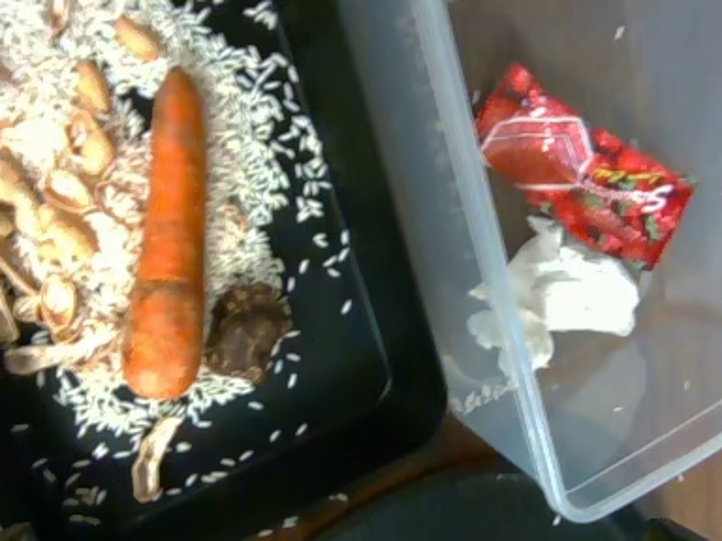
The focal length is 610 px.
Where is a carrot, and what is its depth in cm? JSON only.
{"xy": [166, 237], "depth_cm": 23.4}
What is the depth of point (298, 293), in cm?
28.4
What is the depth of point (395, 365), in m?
0.304
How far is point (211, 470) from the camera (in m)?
0.286
